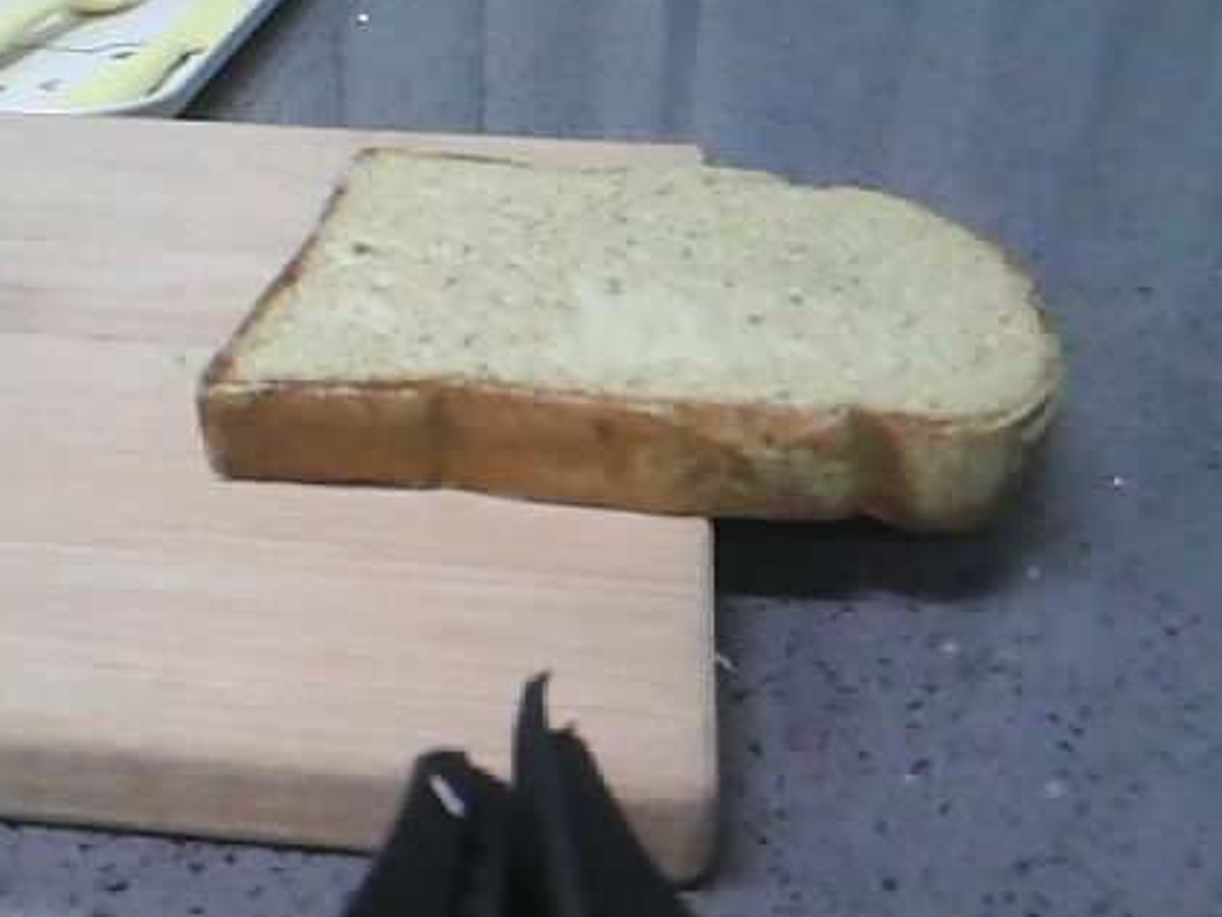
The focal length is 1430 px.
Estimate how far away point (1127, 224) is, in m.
0.385
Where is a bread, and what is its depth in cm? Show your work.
Position in the image: (634, 355)
Endpoints: (259, 303), (1060, 371)
Span in the image = √((1060 - 259)² + (371 - 303)²) = 804 px
Actual span ≈ 14.0 cm
Depth = focal length × actual span / span in the image = 1430 × 14.0 / 804 = 24.9 cm
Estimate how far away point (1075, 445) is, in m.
0.287
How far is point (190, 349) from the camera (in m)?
0.282
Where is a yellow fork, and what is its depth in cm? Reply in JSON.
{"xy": [10, 36], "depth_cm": 47.8}
